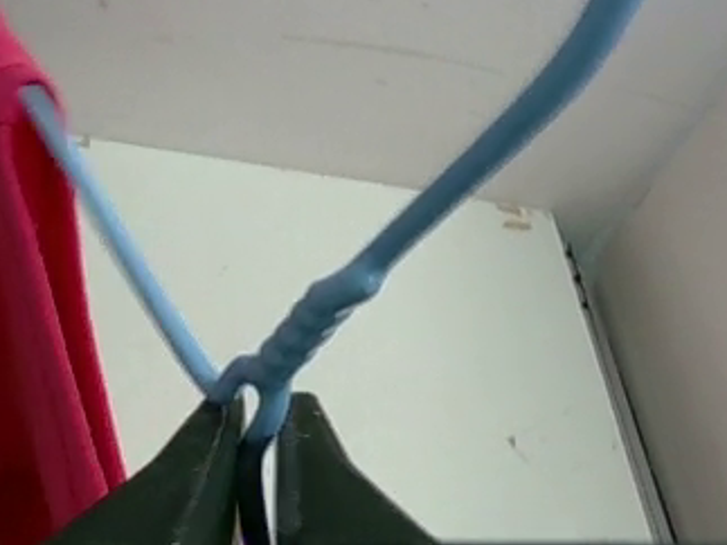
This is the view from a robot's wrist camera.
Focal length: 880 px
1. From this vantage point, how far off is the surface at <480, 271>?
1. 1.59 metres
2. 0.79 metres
2
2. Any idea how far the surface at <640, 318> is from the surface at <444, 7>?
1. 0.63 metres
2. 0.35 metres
2
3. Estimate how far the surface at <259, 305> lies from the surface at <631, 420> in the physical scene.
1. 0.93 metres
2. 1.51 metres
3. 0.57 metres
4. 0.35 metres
4
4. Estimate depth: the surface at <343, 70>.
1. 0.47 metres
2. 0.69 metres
2
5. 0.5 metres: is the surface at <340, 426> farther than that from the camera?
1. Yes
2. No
1
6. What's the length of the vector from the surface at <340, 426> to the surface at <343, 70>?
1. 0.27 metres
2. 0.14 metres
1
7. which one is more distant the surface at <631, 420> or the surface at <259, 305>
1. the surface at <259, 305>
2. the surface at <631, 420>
2
